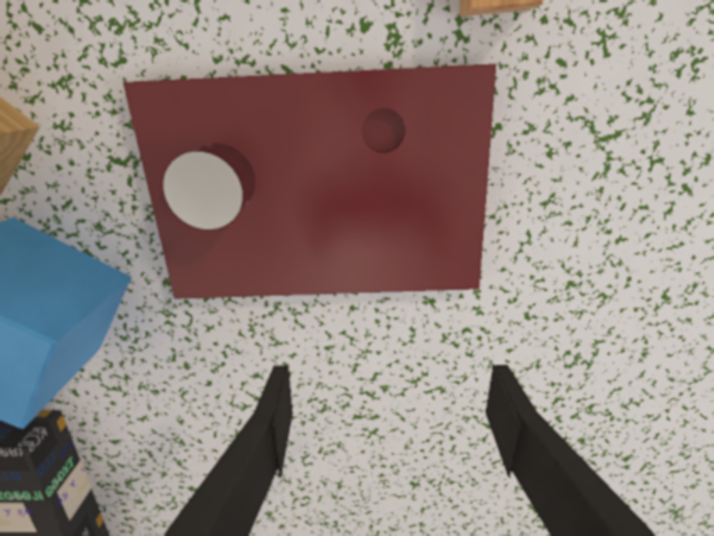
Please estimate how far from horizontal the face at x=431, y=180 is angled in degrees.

0 degrees

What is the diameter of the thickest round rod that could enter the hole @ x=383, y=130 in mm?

18mm

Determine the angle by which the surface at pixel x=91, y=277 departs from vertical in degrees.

0 degrees

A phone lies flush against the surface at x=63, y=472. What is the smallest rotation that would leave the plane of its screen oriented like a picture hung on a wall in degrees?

0 degrees

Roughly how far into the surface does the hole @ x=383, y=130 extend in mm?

4mm

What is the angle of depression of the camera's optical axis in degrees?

66 degrees

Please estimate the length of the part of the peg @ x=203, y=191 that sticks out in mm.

23mm

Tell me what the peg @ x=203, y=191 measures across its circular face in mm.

30mm

